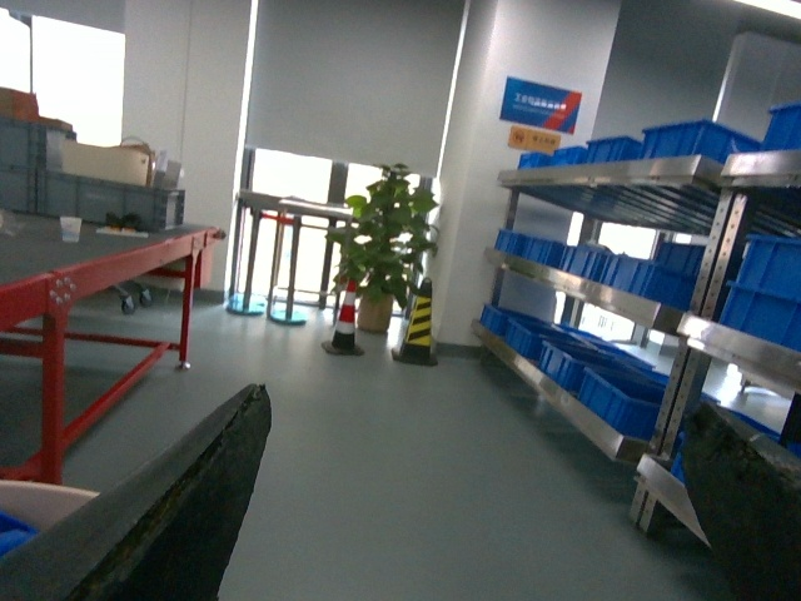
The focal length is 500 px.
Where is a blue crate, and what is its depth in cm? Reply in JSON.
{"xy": [707, 138], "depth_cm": 189.7}
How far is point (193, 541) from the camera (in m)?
0.08
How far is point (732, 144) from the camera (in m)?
1.92
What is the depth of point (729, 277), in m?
1.83
